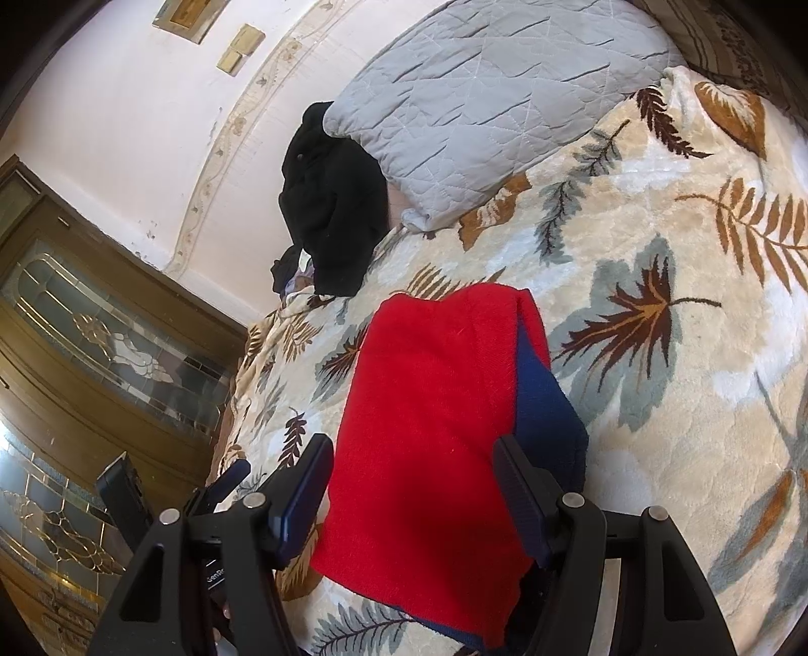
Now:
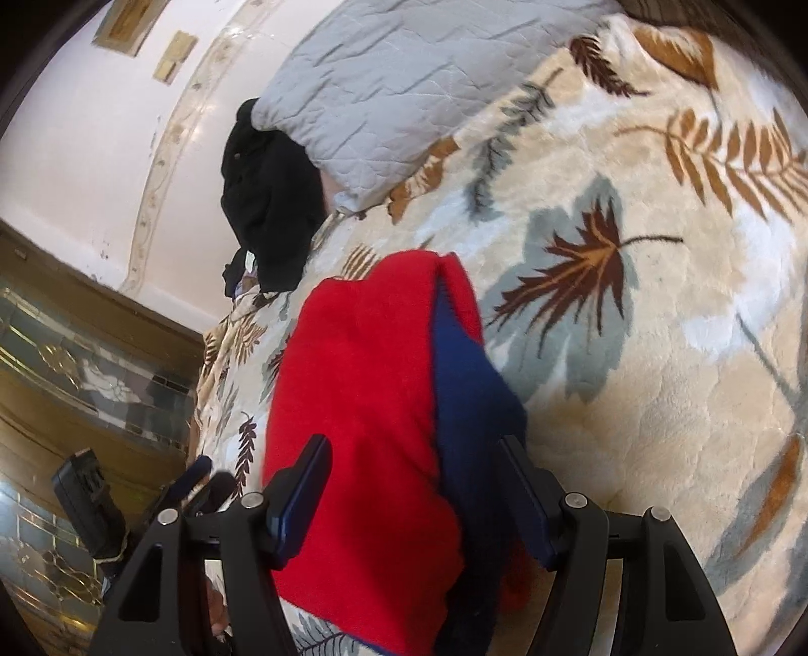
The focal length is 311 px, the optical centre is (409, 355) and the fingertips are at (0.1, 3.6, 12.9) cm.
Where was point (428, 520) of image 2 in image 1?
[500, 519]
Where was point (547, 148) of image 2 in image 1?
[614, 201]
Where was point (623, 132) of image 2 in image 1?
[682, 199]
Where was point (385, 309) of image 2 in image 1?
[465, 333]
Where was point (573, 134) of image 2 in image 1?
[638, 192]
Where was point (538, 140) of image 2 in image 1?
[606, 192]
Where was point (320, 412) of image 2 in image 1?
[396, 419]
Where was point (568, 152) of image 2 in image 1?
[633, 209]
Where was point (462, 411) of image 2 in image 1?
[534, 430]
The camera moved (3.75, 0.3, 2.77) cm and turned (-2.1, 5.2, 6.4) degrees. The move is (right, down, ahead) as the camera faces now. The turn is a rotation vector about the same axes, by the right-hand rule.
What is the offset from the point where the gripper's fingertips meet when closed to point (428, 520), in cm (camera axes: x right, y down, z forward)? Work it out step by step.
In image 1: (500, 519)
Lens distortion: too large to triangulate
Depth by eye ≈ 11.7 cm
Right of the camera ≈ 0.8 cm
Down from the camera ≈ 6.9 cm
Offset = (right, down, depth) - fingertips = (0.8, 6.9, 11.7) - (0.1, 3.6, 12.9) = (0.7, 3.3, -1.2) cm
Between the fingers? no
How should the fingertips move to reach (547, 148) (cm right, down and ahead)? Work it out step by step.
In image 1: (614, 201)
Lens distortion: too large to triangulate
Depth by eye ≈ 19.9 cm
Right of the camera ≈ 11.6 cm
Down from the camera ≈ -17.5 cm
Offset = (right, down, depth) - fingertips = (11.6, -17.5, 19.9) - (0.1, 3.6, 12.9) = (11.5, -21.1, 7.0) cm
Between the fingers? no
